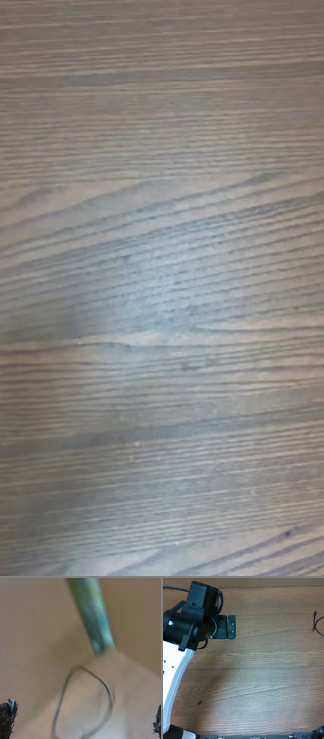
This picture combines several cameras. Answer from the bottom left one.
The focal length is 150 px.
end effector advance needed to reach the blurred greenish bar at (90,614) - 0.341 m
